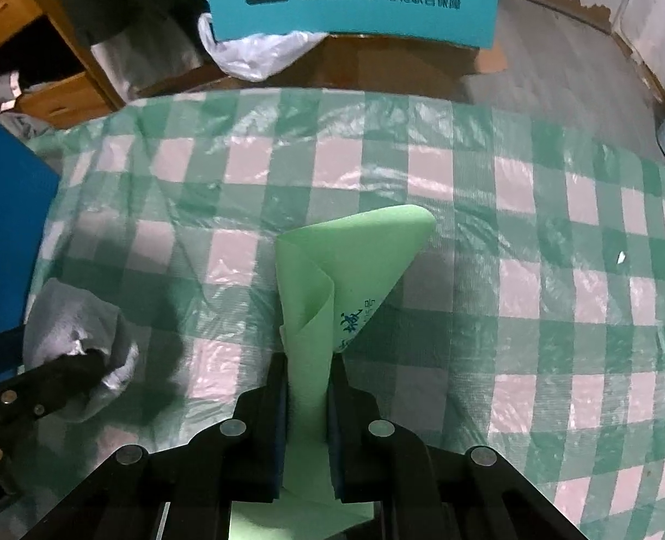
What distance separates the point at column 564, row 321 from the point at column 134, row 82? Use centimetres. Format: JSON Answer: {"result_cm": 81.1}
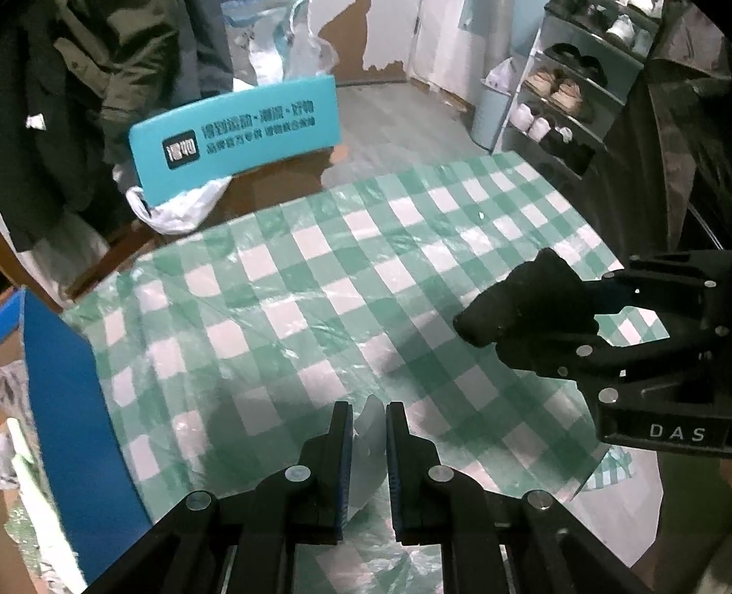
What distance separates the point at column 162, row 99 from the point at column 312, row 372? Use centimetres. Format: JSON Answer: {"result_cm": 46.7}
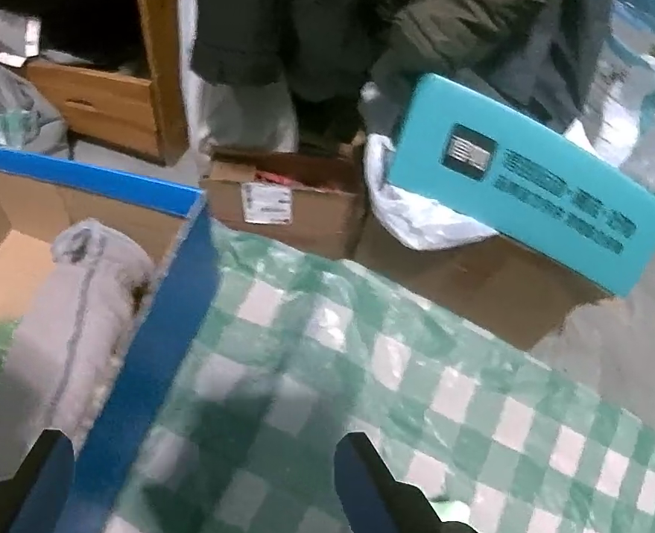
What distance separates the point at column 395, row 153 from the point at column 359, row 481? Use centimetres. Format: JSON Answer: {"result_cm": 44.0}
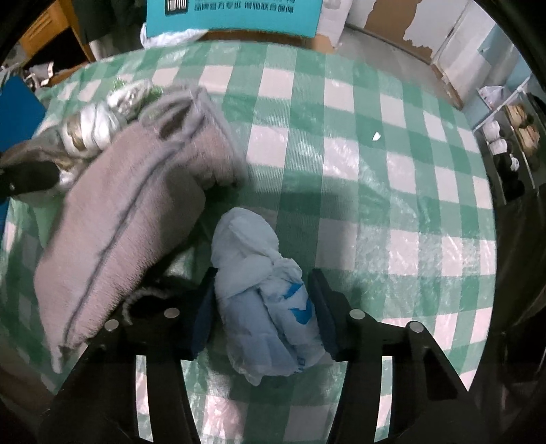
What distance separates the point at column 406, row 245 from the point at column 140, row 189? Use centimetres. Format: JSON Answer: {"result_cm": 18.5}
